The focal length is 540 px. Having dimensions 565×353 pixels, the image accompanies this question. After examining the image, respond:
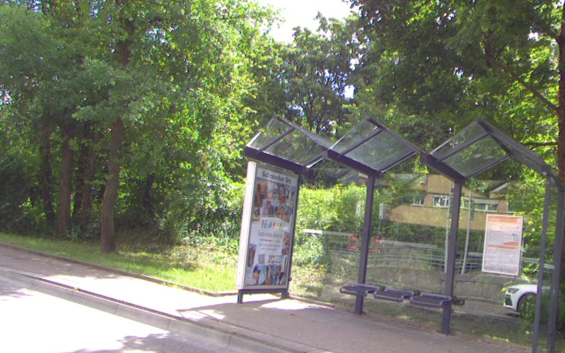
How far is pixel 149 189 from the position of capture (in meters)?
19.6

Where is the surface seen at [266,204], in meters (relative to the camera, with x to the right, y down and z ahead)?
(-0.26, 0.46, 9.10)

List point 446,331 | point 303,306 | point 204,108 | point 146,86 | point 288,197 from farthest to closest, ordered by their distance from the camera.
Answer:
point 204,108, point 146,86, point 288,197, point 303,306, point 446,331

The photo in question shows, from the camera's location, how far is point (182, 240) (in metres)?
17.0

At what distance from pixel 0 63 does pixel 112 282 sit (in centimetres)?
483

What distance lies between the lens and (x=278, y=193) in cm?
935

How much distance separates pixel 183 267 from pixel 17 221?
6.07 meters

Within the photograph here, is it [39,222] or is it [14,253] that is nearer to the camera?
[14,253]

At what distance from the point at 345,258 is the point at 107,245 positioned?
6199 millimetres

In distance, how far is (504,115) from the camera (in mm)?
11791

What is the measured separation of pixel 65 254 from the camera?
12.4 m

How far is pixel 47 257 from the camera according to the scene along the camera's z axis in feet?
38.7

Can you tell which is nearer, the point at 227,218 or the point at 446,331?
the point at 446,331

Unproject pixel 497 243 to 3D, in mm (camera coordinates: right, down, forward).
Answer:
(3197, 955, 7752)

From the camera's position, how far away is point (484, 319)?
32.9ft

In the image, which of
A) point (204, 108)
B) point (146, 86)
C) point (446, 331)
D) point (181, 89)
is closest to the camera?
point (446, 331)

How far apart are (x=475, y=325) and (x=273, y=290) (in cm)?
382

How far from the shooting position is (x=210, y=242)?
54.5 ft

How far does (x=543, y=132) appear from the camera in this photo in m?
16.1

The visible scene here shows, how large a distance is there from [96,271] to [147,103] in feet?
10.8

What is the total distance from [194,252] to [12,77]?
270 inches

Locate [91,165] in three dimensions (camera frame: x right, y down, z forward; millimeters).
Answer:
(-6011, -283, 17718)

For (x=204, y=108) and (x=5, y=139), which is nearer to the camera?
(x=204, y=108)
